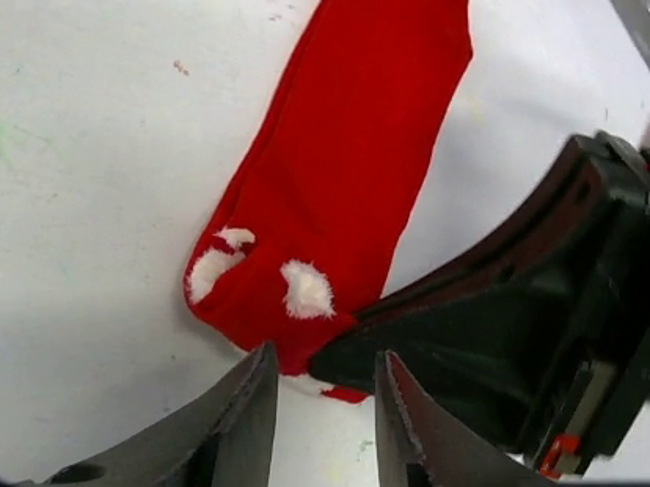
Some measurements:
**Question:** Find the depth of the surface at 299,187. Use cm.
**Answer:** Close to 24.1 centimetres.

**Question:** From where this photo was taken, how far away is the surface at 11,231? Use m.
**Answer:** Close to 0.177 metres.

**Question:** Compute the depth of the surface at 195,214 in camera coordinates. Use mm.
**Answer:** Maybe 214 millimetres.

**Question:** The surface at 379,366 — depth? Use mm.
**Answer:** 126 millimetres.

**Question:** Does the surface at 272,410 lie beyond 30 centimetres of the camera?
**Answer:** no

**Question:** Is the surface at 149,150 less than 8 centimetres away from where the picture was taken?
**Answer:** no

